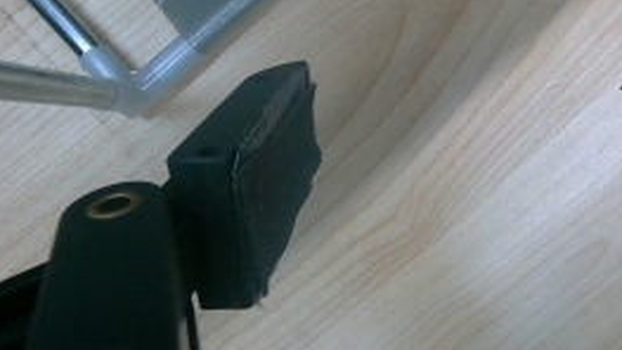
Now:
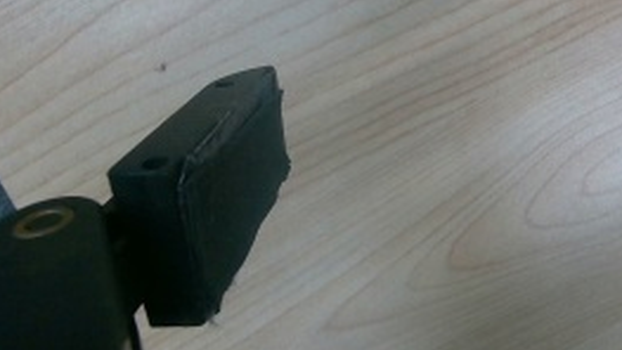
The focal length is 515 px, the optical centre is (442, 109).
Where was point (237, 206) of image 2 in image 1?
on the gripper
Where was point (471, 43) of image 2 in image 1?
[289, 313]
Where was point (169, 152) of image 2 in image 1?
on the gripper
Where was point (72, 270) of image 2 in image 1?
on the gripper
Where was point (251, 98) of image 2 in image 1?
on the gripper
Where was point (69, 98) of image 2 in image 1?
out of view
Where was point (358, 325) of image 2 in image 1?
out of view
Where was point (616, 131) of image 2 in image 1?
out of view
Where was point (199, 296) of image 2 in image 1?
on the gripper
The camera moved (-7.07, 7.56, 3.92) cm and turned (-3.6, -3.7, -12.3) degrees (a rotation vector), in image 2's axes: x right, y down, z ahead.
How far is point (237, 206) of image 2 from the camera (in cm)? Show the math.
Match in image 1: it moves with the camera, so can't triangulate
Estimated depth ≈ 8.4 cm
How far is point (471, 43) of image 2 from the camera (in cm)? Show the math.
Match in image 1: (289, 313)
Lens distortion: small
With the camera's turn undone = (289, 313) rotated by (3.6, 3.7, 12.3) degrees = (292, 241)
Disparity in y = 241 - 43 = 198 px
Pixels from centre = 241 - 109 = 132 px
Depth = (focal length * move down - pixels from centre * move ahead) / disparity = (515 * 7.56 - 132 * 3.92) / 198 = (3893.4 - 517.44) / 198 = 3375.96 / 198 = 17.1 cm
